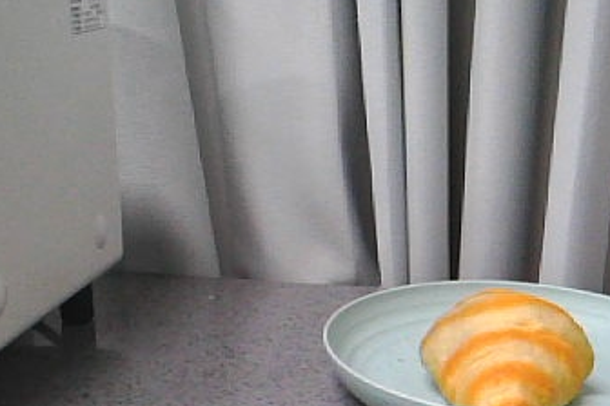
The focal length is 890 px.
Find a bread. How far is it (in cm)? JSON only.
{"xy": [505, 350], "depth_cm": 40.6}
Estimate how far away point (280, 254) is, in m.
0.65
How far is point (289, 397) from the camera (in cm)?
43.9
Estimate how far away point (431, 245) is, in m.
0.62
